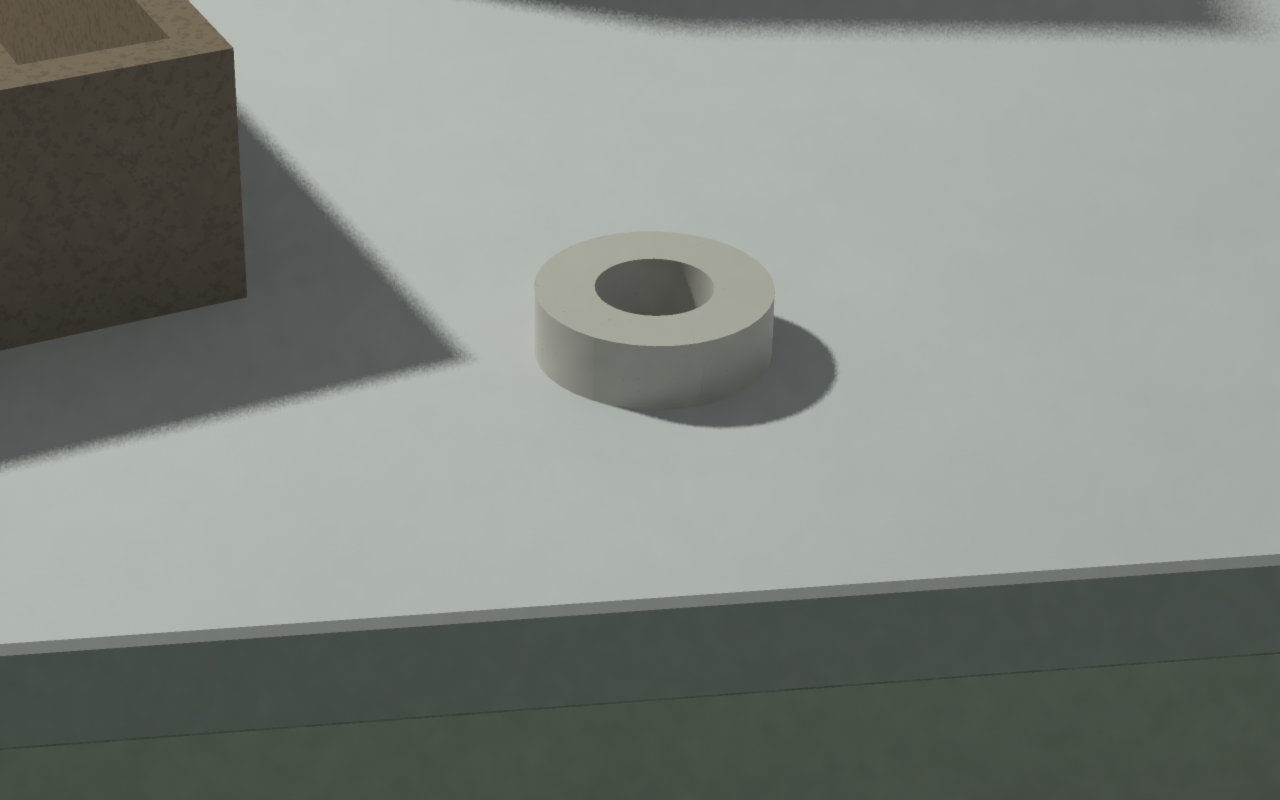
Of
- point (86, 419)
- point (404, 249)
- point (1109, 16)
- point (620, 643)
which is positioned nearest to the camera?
point (620, 643)

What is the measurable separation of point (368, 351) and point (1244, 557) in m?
0.24

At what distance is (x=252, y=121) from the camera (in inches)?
36.84

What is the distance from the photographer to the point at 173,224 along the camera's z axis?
2.680ft

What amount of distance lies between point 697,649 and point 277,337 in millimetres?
167

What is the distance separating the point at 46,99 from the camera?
0.78 m

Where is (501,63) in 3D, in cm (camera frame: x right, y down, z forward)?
(-4.5, -10.8, 97.6)

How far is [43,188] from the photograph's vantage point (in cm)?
79.4

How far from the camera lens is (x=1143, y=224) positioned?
0.89 m

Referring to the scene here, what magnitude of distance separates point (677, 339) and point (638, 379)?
0.01 m

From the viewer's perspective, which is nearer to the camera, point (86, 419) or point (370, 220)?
point (86, 419)

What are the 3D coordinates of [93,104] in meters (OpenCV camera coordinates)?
(-0.142, -0.077, 0.789)

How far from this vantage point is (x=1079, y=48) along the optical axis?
995 mm

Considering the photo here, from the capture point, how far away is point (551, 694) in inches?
28.45

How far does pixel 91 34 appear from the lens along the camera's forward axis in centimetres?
87.5

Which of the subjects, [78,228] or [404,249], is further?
[404,249]

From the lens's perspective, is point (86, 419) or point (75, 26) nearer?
point (86, 419)

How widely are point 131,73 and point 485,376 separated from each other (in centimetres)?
12.2

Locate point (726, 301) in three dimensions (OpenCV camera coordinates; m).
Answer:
(0.023, -0.026, 0.802)

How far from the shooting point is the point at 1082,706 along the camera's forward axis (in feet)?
6.18

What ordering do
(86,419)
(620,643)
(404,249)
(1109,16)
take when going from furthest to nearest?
(1109,16) → (404,249) → (86,419) → (620,643)

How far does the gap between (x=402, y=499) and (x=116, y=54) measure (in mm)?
147
